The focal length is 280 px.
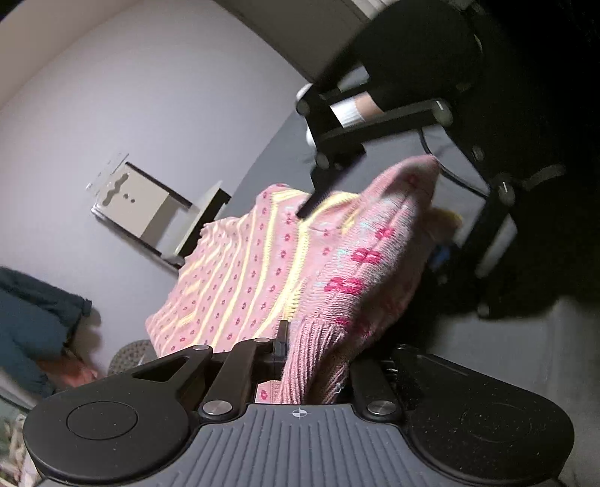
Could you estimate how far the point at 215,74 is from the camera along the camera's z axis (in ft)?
5.774

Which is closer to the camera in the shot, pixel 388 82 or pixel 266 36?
pixel 388 82

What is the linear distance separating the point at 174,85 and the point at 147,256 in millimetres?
1203

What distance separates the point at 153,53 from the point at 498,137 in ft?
7.502

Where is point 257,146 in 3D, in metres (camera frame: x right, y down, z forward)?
(-0.315, -0.830, 1.962)

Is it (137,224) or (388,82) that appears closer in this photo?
(388,82)

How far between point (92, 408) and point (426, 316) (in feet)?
0.616

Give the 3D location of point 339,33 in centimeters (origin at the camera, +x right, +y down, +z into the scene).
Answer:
(33.9, -189.5, 180.0)

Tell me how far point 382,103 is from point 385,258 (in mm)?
78

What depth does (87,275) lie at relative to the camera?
120.1 cm

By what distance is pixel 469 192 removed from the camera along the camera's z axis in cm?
19.7

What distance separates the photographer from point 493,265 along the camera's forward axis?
0.152 metres

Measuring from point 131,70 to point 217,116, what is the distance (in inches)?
29.95

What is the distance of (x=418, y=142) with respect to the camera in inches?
11.18

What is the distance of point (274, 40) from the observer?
6.689ft

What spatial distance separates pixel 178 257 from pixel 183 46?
5.724 ft

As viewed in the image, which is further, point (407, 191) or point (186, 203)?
point (186, 203)

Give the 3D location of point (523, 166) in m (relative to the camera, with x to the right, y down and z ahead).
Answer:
(0.101, -0.041, 0.092)

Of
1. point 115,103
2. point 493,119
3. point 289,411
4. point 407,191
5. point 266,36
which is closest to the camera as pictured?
point 289,411

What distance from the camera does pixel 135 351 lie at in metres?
1.339

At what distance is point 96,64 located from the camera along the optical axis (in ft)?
3.815

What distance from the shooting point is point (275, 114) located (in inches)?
82.05

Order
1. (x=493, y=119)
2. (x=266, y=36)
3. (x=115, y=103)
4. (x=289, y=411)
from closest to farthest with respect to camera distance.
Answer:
(x=289, y=411), (x=493, y=119), (x=115, y=103), (x=266, y=36)
